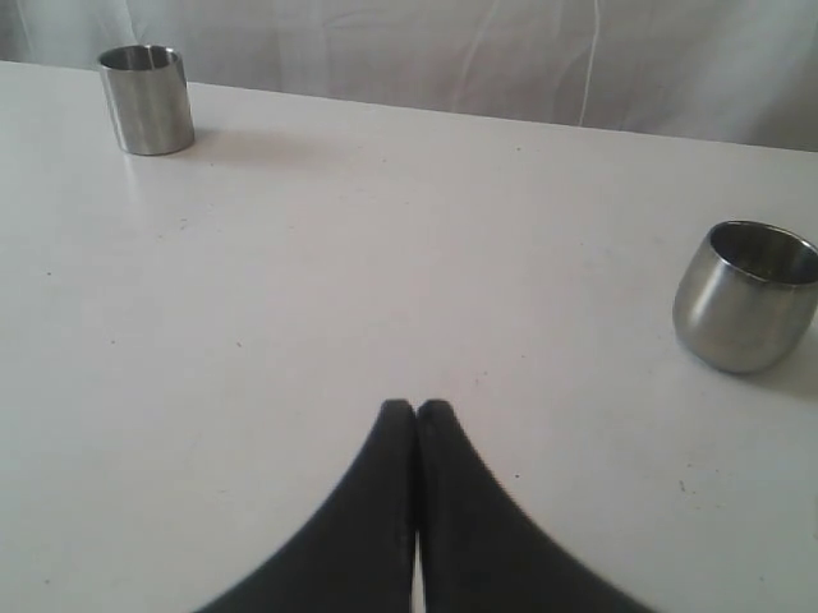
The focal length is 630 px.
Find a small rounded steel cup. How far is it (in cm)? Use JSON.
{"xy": [745, 295], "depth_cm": 35.7}
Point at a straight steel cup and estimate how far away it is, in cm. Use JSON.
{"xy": [147, 97], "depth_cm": 56.7}
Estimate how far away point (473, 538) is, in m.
0.073
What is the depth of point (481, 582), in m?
0.064
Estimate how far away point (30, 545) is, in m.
0.274
